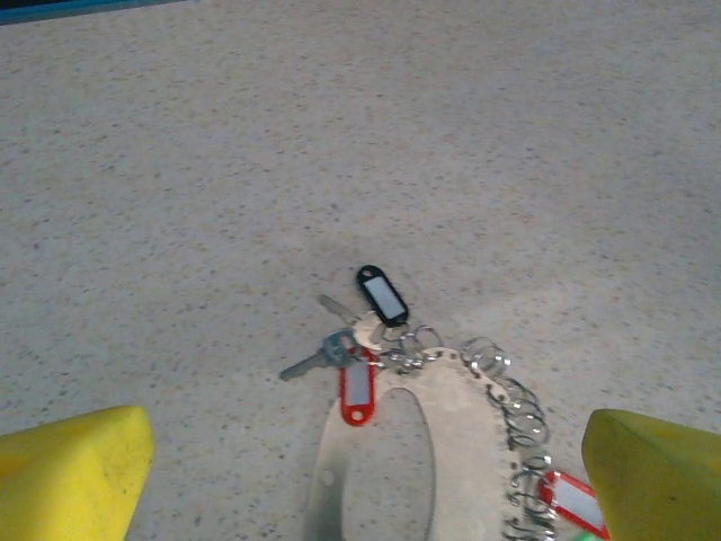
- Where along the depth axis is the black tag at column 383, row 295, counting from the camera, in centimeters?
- Roughly 29.6 centimeters
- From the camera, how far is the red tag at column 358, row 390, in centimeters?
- Roughly 27.0 centimeters
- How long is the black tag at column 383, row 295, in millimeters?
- Roughly 48 millimeters
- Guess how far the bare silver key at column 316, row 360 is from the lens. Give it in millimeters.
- Roughly 279 millimeters
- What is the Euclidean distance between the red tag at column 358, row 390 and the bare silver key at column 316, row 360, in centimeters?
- Roughly 3.3 centimeters
